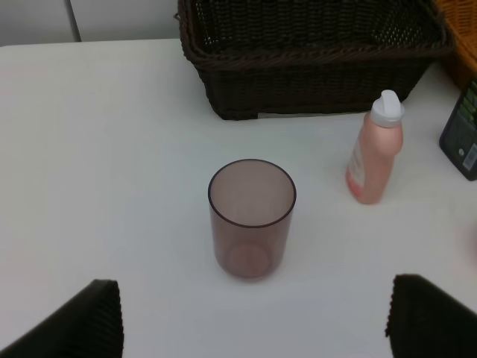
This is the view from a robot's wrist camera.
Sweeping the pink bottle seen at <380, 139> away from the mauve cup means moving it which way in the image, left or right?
right

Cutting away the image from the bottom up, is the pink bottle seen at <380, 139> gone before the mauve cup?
no

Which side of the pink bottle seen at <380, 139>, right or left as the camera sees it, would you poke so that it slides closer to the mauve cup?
right

